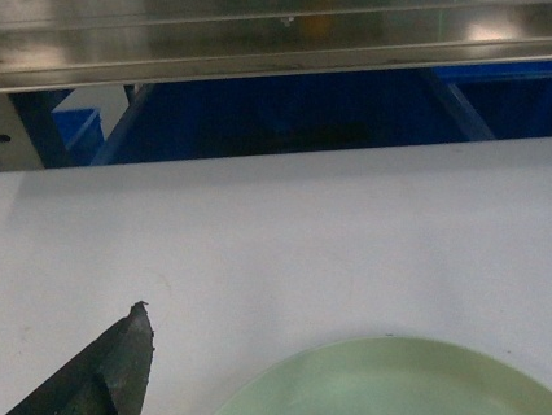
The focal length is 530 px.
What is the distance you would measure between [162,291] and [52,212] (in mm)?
101

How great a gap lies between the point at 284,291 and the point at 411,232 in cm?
8.2

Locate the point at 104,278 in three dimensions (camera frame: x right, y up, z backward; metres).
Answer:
(-0.091, -0.038, -0.283)

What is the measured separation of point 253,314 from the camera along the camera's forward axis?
25.8 centimetres

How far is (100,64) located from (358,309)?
18.3 centimetres

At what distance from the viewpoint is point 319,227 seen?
0.982ft

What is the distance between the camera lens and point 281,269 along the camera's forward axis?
27.9 cm

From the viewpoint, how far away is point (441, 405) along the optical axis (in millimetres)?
208

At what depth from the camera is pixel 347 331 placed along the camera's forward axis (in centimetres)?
24.7

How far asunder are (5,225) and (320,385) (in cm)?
21.7

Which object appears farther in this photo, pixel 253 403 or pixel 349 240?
pixel 349 240

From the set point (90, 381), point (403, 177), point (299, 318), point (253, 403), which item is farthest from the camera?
point (403, 177)

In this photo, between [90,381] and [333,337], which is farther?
[333,337]

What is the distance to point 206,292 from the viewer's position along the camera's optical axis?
271 mm

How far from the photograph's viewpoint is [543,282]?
0.861ft

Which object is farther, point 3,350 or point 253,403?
point 3,350

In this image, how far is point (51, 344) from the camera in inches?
10.05

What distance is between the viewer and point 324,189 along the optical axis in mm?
324

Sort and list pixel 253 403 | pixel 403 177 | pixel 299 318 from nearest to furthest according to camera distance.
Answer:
pixel 253 403, pixel 299 318, pixel 403 177

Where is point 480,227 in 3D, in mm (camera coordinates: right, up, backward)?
(117, -12, -293)

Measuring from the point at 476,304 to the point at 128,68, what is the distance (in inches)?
8.53

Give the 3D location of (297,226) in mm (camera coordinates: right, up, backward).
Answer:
(12, -11, -301)

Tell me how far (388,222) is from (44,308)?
0.188 meters
